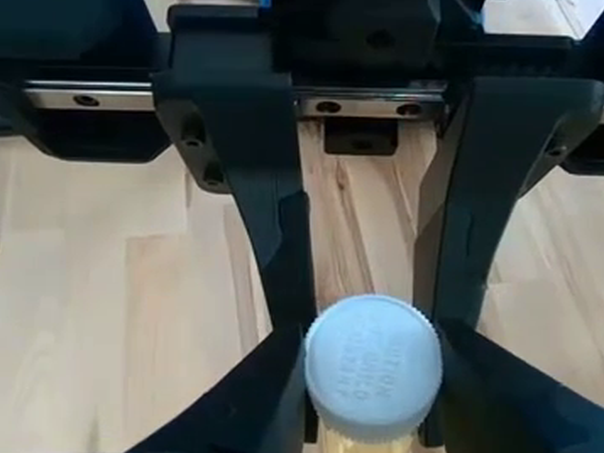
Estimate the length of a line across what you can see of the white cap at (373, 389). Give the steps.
Physical size ≈ 2.6 cm
Edge pixels: (373, 294), (373, 442)
Size in pixels = 442 − 294 = 148 px
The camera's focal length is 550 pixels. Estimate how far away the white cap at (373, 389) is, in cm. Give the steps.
Distance = focal length × physical size / size in pixels = 550 × 2.6 / 148 = 9.7 cm
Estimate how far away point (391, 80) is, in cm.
13.7
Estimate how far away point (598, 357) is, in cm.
39.2
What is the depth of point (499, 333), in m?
0.39
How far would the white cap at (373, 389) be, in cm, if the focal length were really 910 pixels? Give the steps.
Distance = focal length × physical size / size in pixels = 910 × 2.6 / 148 = 16.0 cm
